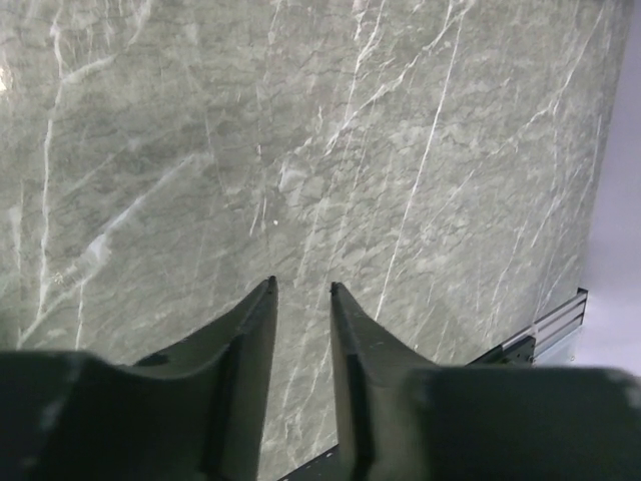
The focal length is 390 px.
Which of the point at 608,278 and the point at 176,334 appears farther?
the point at 608,278

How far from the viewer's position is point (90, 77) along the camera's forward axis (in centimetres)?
21.1

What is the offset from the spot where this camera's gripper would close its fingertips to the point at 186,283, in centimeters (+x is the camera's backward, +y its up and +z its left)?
(-12.2, -1.0, 8.6)

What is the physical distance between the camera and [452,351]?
19.57 inches

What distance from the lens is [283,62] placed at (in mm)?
271

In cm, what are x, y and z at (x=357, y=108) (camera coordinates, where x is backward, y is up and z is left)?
(-31.7, 10.9, -3.1)

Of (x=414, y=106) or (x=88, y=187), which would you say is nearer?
(x=88, y=187)

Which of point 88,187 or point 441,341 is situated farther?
point 441,341

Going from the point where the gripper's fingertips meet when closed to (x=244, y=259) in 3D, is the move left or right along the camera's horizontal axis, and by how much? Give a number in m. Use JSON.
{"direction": "left", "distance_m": 0.049}

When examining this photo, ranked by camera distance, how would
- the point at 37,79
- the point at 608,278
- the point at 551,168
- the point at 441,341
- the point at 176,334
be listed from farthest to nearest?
the point at 608,278 → the point at 551,168 → the point at 441,341 → the point at 176,334 → the point at 37,79

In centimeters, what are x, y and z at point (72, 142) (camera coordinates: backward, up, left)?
(-21.3, 5.5, 13.5)

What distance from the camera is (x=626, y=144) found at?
0.602 meters

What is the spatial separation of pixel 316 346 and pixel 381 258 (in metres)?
0.103

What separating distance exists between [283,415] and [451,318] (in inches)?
9.28

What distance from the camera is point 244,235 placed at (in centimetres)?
28.8

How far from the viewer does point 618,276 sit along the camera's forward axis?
665mm

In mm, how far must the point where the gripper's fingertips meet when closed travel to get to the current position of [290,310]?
186

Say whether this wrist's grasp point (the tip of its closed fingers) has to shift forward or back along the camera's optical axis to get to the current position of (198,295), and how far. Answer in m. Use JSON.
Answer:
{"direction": "forward", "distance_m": 0.130}

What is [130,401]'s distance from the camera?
4.3 cm

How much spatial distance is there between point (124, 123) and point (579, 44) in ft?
1.784

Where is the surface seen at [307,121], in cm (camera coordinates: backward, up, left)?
(-29.4, 9.1, 0.8)

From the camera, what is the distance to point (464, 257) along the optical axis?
1.504 feet

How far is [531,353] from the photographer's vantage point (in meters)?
0.620

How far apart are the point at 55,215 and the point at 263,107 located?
145 millimetres

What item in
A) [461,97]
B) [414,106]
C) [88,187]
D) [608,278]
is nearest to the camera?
[88,187]

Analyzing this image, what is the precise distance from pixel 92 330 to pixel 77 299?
23mm

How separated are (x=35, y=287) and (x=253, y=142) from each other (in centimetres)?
15.9
